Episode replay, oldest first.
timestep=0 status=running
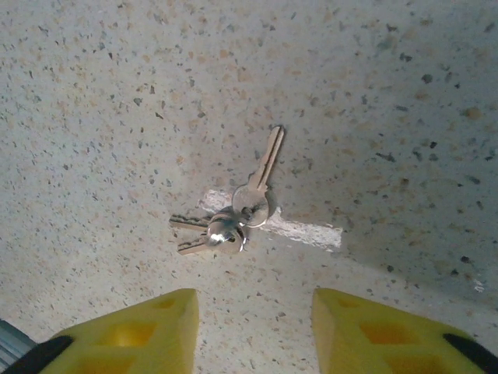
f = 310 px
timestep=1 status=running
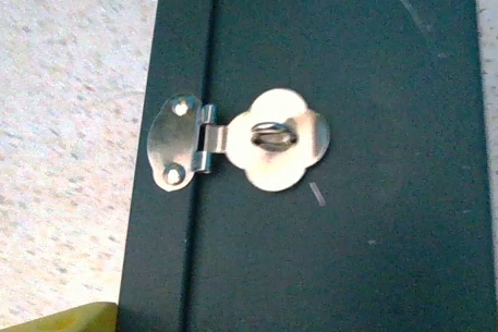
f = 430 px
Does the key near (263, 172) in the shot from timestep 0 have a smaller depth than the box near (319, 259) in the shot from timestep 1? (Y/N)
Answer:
N.
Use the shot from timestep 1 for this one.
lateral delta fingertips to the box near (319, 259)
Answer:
Right by 0.5 cm.
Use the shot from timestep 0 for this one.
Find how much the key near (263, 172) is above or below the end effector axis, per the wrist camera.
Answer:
Up by 3.0 cm.
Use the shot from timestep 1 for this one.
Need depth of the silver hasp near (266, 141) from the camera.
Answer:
8.9 cm.
